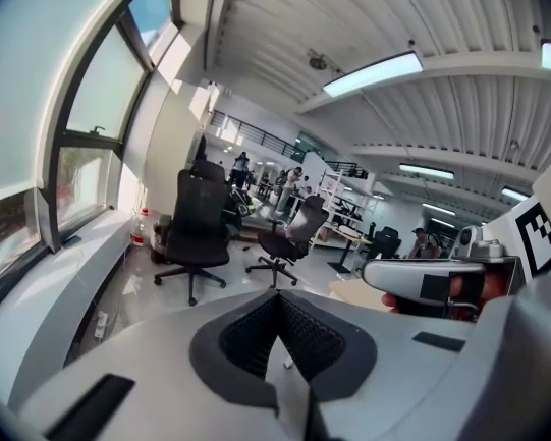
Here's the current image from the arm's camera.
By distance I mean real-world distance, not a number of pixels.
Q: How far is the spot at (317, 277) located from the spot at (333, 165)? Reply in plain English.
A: About 14.9 ft, straight-line.
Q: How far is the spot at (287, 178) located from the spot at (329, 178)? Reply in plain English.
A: About 4.6 ft, straight-line.
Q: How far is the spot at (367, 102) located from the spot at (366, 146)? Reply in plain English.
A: About 5.1 ft, straight-line.
